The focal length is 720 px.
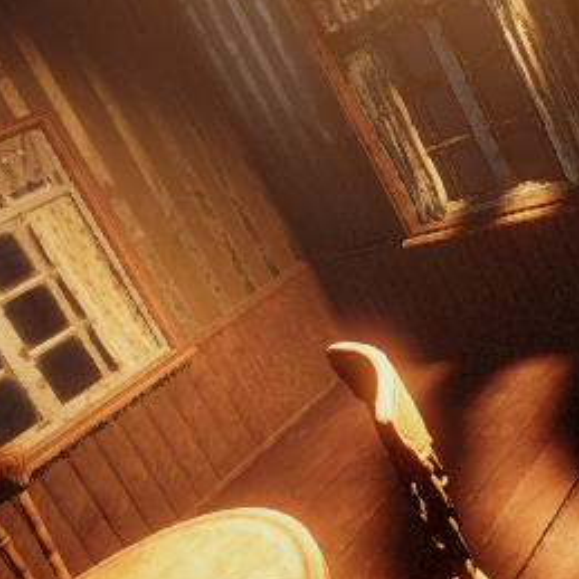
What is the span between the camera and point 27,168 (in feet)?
13.7

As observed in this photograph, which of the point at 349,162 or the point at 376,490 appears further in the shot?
the point at 349,162

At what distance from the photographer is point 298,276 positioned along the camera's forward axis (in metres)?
5.10

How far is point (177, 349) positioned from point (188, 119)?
4.90ft

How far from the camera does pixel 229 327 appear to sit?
4.78 meters

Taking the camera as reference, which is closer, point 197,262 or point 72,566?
point 72,566

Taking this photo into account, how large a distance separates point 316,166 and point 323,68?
0.79m

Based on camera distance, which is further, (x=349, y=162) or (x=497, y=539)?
(x=349, y=162)

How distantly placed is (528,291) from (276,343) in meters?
1.82

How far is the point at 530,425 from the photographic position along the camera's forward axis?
339cm

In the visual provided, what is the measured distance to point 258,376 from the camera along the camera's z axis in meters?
4.86

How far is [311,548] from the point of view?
1.97 meters

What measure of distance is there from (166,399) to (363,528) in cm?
157

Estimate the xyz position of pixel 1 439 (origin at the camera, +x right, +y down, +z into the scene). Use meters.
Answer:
(-4.50, 2.29, 12.96)

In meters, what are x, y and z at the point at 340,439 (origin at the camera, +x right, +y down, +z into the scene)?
(0.33, 0.86, 4.38)

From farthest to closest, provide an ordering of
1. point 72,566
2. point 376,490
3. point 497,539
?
point 72,566 > point 376,490 > point 497,539

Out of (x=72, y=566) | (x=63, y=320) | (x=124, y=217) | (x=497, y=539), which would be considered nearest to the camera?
(x=497, y=539)

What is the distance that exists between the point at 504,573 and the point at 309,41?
283 centimetres

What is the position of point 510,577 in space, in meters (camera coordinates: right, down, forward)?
(0.80, 1.01, 2.60)

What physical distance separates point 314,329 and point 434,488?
3584 millimetres

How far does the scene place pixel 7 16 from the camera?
424 centimetres

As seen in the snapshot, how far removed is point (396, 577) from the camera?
300cm

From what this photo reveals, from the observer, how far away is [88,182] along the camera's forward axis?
14.2 feet
